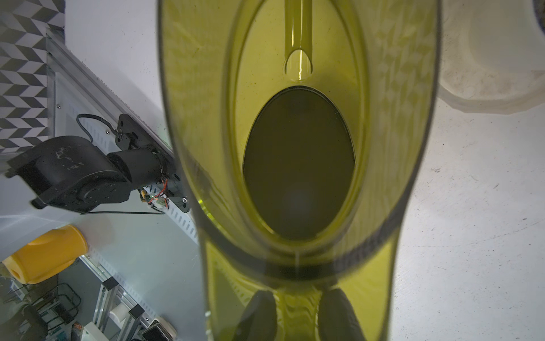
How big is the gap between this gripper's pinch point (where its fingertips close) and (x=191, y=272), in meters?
0.422

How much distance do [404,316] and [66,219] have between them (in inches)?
34.28

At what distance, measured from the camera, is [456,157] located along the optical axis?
206mm

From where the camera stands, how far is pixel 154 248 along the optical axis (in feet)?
1.471

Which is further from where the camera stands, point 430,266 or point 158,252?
point 158,252

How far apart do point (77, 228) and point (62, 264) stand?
0.094 meters

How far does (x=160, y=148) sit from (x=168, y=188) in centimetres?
7.1

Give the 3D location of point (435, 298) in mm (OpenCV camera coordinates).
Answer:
(203, 152, 258)

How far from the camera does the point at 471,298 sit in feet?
0.795

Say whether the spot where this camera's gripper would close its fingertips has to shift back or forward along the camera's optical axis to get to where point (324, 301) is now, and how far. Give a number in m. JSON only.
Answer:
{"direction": "back", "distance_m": 0.020}

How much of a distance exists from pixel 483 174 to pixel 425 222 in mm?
75

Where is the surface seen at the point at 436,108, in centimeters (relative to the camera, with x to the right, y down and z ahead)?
(15.7, -6.8, 20.0)

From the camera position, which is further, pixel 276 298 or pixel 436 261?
pixel 436 261

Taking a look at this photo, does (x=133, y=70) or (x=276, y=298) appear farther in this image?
(x=133, y=70)

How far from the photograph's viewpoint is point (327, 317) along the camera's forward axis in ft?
0.221

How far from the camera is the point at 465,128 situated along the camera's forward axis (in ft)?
0.644

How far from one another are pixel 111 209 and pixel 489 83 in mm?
694

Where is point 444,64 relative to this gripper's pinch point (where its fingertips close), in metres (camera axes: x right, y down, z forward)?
(0.147, -0.153, 0.089)

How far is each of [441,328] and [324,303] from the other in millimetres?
319

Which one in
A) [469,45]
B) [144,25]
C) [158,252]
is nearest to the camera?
[469,45]

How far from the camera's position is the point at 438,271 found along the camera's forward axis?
24.7 cm

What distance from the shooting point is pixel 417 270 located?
0.255 meters

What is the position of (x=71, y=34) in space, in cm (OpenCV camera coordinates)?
(-38.7, -24.1, 34.5)

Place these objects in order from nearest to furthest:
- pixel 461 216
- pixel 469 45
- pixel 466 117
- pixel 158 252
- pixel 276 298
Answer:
pixel 276 298 → pixel 469 45 → pixel 466 117 → pixel 461 216 → pixel 158 252

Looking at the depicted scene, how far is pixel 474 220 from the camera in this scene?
21.7cm

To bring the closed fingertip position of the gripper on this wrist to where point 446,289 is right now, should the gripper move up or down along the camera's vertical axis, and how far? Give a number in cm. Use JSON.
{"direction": "down", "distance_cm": 8.5}

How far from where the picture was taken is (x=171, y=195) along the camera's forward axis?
361 mm
